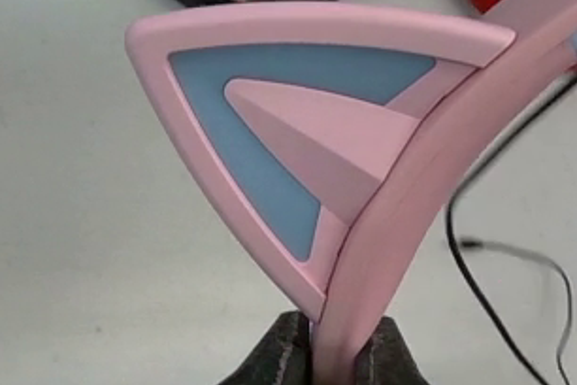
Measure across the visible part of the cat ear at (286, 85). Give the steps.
Real size ~ 3.7 cm
Opposite edges: (181, 12), (393, 161)
Size in pixels = sqrt((393 - 181)**2 + (161 - 12)**2) = 259 px
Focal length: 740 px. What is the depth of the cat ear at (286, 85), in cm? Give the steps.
Depth = focal length * real size / size in pixels = 740 * 3.7 / 259 = 10.6 cm
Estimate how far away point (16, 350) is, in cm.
45.6
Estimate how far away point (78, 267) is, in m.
0.478
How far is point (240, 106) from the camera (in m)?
0.108
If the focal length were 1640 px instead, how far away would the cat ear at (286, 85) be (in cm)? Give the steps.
Depth = focal length * real size / size in pixels = 1640 * 3.7 / 259 = 23.4 cm
